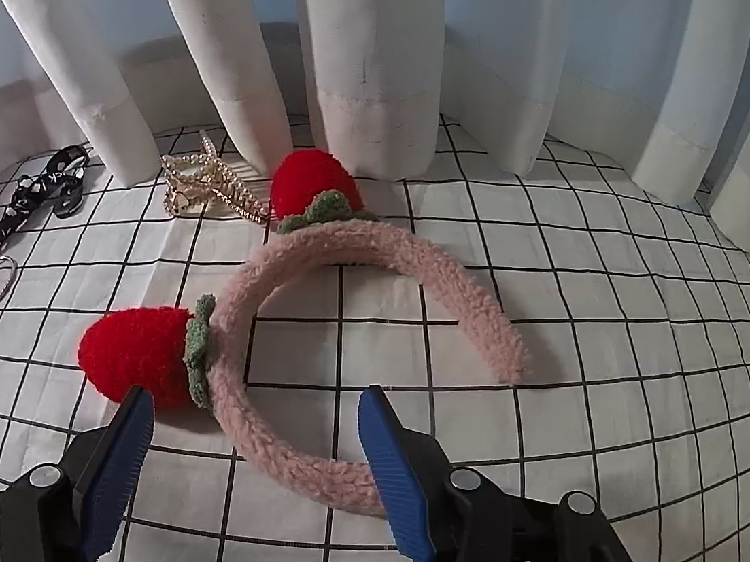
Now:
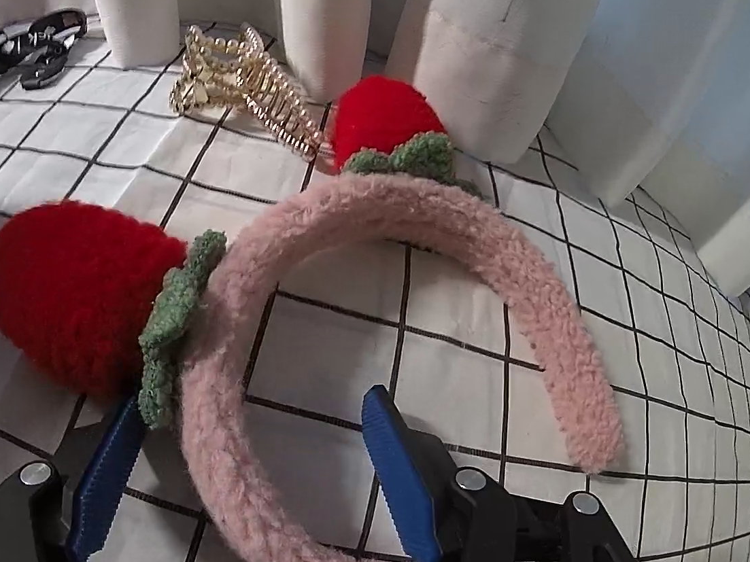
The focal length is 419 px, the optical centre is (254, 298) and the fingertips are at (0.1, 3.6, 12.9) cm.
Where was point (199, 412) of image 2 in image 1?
[218, 390]
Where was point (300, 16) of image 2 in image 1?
[233, 123]
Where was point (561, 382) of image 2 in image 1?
[468, 324]
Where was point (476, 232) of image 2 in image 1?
[376, 244]
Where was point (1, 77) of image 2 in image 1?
[37, 211]
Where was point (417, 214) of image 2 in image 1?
[331, 246]
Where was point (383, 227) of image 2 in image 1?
[313, 261]
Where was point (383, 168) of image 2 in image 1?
[301, 224]
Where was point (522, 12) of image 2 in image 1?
[375, 69]
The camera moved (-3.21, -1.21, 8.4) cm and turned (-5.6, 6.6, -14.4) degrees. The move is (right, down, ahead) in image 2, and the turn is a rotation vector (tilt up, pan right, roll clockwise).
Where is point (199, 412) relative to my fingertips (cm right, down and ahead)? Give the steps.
Match in image 1: (218, 390)
Lens distortion: small
Corrected for the turn = (218, 390) rotated by (5.6, -6.6, 14.4) degrees = (153, 332)
Shift in y = 332 − 412 = -80 px
Pixels from centre = 332 − 298 = 34 px
Depth = (focal length × move down − pixels from centre × move ahead) ÷ shift = (419 × (-1.21) − 34 × 8.4) ÷ (-80) = (-506.99 − 285.6) ÷ (-80) = -792.59 ÷ (-80) = 9.9 cm
Right of the camera = (x − centre x) × depth ÷ focal length = (199 − 254) × 9.9 ÷ 419 = -1.3 cm
Down from the camera = (y − centre y) × depth ÷ focal length = (412 − 298) × 9.9 ÷ 419 = 2.7 cm
From the fingertips = (right, down, depth) − fingertips = (-1.3, 2.7, 9.9) − (0.1, 3.6, 12.9) = (-1.4, -0.9, -3.0) cm
Between the fingers? maybe
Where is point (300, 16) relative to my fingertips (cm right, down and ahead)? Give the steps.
Match in image 1: (233, 123)
Lens distortion: too large to triangulate
Estimated depth ≈ 16.3 cm
Right of the camera ≈ 2.2 cm
Down from the camera ≈ -13.3 cm
From the fingertips = (right, down, depth) − fingertips = (2.2, -13.3, 16.3) − (0.1, 3.6, 12.9) = (2.1, -16.9, 3.4) cm
Between the fingers? no
